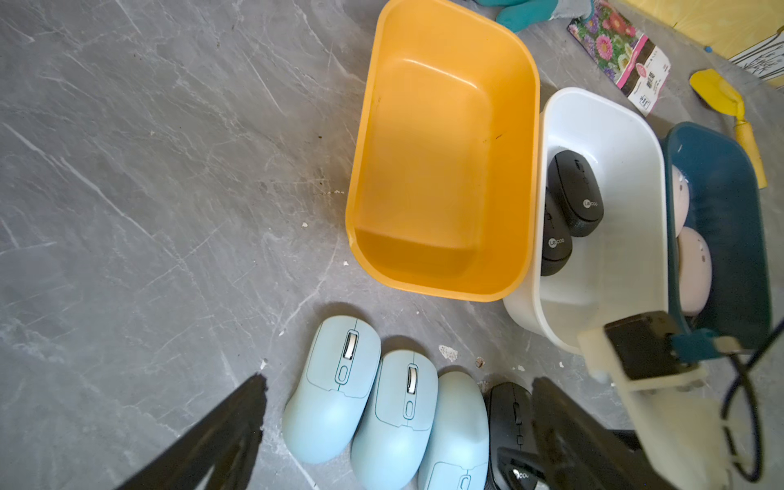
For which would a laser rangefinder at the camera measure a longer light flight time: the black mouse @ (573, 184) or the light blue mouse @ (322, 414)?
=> the black mouse
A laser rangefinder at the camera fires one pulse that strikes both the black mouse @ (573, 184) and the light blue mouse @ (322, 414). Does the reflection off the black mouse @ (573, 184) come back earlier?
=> no
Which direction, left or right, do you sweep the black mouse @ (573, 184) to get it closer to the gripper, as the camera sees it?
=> left
